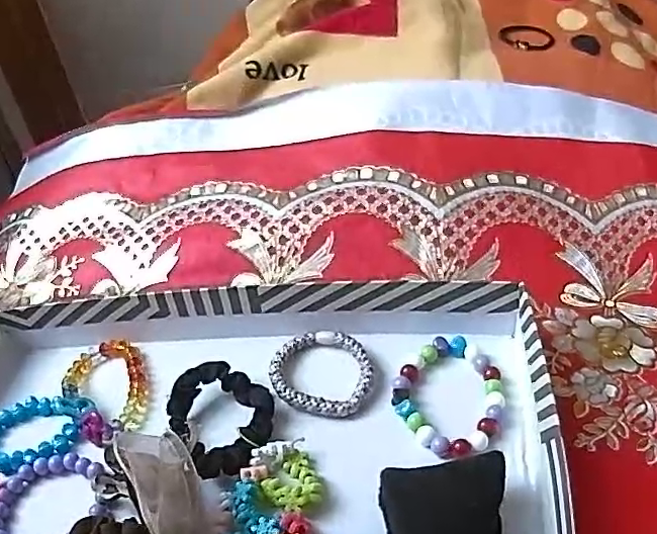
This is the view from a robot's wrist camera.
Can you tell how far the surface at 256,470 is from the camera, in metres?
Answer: 0.272
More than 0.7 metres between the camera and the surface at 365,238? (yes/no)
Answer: No.
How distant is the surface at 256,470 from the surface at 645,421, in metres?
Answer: 0.202
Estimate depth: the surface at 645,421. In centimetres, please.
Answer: 29.0
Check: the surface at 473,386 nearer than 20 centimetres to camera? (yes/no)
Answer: No.
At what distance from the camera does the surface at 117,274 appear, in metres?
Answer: 0.435
